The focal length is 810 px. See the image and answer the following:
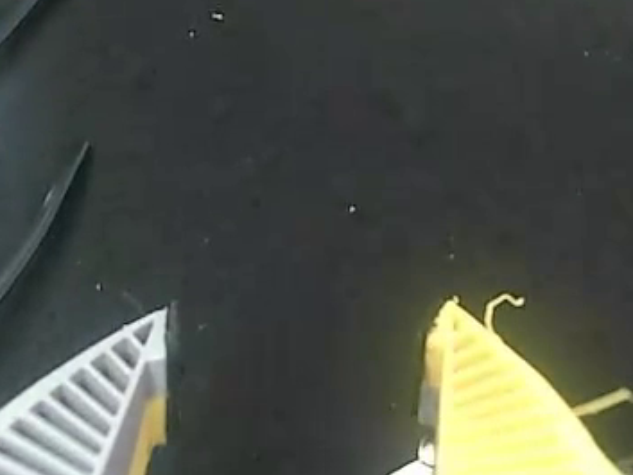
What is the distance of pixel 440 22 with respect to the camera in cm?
29.4

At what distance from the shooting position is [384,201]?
0.247 metres

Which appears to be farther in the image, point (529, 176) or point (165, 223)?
point (529, 176)

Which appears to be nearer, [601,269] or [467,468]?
[467,468]

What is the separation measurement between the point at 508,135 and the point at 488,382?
181 mm

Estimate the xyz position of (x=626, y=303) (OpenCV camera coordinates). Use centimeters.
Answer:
(9.2, 1.9, 25.6)

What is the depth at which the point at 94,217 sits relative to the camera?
21.5cm

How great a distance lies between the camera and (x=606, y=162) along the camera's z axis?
284 mm

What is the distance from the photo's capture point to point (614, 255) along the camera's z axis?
26.4cm

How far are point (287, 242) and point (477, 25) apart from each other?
12.4 centimetres

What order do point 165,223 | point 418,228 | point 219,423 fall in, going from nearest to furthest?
point 219,423 → point 165,223 → point 418,228

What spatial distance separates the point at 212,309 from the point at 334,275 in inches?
1.46

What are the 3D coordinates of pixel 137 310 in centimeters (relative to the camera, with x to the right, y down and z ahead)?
(-4.6, 1.9, 20.7)

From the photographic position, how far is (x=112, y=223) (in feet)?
0.708

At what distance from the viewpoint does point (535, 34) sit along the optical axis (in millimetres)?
306

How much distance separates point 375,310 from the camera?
0.750 feet

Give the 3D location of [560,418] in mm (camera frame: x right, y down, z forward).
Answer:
(28, 21, 101)

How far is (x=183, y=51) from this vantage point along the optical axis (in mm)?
252

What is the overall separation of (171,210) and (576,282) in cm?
12.4

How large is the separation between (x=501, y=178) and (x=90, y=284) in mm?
135

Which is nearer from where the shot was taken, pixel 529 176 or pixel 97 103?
pixel 97 103

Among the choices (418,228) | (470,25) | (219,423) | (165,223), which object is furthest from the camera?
(470,25)
